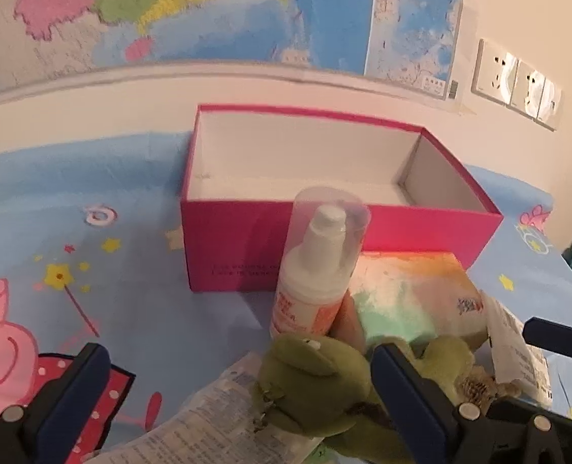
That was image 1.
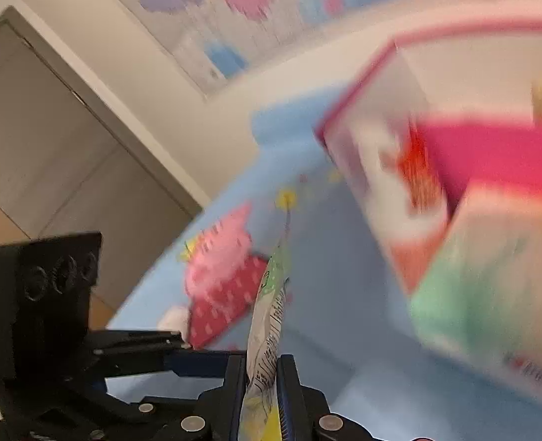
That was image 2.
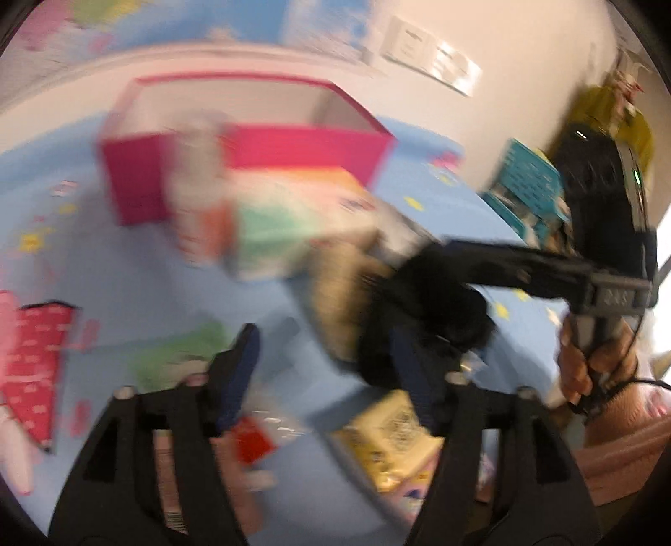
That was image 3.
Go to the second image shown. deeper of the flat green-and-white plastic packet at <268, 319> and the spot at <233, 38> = spot at <233, 38>
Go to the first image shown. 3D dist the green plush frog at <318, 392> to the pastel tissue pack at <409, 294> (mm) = 101
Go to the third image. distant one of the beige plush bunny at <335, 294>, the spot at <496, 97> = spot at <496, 97>
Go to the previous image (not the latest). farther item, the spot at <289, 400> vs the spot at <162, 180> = spot at <162, 180>
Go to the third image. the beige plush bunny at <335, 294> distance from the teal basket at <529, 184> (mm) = 830
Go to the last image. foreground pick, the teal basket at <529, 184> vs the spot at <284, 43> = spot at <284, 43>
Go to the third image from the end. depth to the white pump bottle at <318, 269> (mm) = 173
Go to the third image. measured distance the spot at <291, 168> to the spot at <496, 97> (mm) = 642
